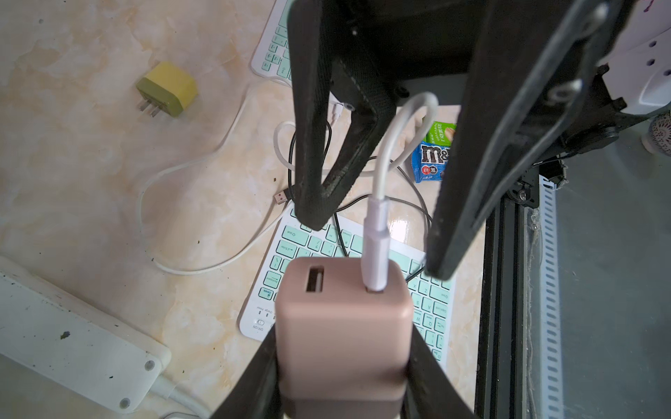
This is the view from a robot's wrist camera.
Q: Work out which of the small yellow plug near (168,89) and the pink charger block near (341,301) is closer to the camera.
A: The pink charger block.
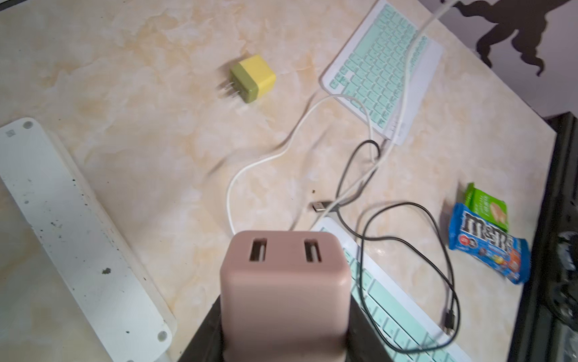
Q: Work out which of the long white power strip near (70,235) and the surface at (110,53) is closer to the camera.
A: The long white power strip near (70,235).
